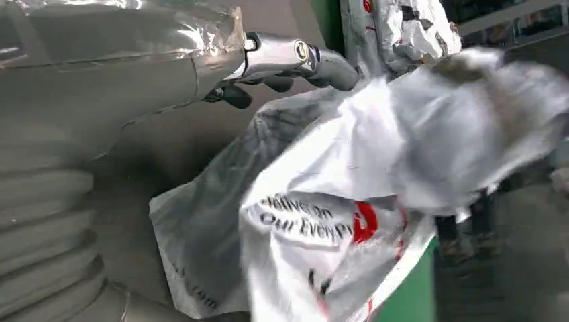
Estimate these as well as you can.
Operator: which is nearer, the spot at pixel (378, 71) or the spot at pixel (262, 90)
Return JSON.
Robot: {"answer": "spot at pixel (262, 90)"}
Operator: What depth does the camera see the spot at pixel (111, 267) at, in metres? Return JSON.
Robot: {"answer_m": 0.161}
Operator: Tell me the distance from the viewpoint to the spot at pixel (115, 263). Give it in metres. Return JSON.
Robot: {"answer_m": 0.163}
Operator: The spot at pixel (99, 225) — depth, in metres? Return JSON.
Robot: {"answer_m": 0.161}
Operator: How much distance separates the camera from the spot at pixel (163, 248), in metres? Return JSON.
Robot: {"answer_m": 0.180}
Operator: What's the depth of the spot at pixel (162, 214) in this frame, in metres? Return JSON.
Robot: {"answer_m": 0.184}
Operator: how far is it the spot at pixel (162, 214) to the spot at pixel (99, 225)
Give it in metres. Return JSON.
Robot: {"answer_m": 0.035}
